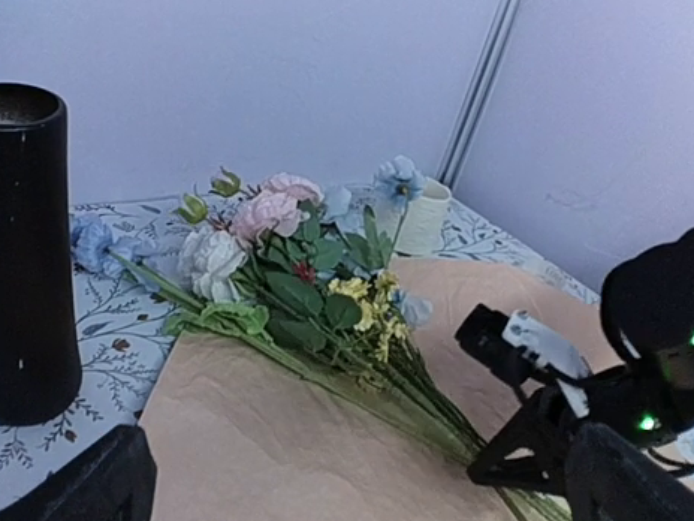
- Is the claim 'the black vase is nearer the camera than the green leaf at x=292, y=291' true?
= yes
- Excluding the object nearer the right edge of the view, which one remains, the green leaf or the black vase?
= the black vase
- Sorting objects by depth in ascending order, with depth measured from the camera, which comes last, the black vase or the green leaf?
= the green leaf
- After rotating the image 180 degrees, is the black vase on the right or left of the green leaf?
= right
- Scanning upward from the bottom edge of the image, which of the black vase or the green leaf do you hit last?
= the black vase
